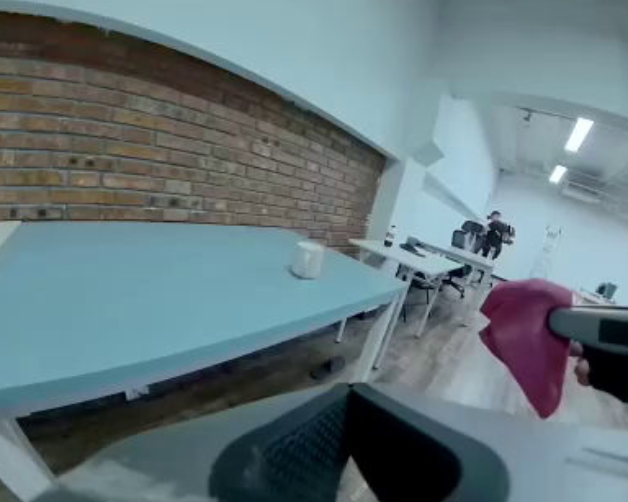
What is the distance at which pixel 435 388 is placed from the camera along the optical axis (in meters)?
1.33

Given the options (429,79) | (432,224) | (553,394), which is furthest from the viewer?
(432,224)

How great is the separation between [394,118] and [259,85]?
3.265 feet

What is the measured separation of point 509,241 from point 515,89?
298.2 centimetres

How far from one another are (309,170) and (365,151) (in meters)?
0.53

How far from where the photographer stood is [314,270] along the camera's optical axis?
0.72 m

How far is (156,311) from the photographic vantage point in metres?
0.41

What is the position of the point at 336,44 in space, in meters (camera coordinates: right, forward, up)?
(0.089, 1.041, 1.044)

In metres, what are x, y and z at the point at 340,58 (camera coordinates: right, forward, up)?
(0.120, 1.094, 1.005)

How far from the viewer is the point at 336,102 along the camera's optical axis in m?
1.18

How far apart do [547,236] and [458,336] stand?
12.768 ft

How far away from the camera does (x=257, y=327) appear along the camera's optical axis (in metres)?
0.44

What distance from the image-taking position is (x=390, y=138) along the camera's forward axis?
5.236 ft

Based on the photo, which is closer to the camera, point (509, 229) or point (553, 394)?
point (553, 394)

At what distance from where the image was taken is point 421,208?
2.64 m

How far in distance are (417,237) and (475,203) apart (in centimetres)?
177.9

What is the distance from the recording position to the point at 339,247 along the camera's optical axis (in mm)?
1813

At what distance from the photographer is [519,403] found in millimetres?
1211

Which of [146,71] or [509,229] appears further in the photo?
[509,229]

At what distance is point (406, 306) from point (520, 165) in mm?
4370

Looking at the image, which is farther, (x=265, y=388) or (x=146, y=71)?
(x=265, y=388)

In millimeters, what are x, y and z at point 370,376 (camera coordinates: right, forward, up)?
(335, 1378, -773)

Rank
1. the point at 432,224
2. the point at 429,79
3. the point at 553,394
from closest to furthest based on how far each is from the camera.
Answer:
the point at 553,394, the point at 429,79, the point at 432,224
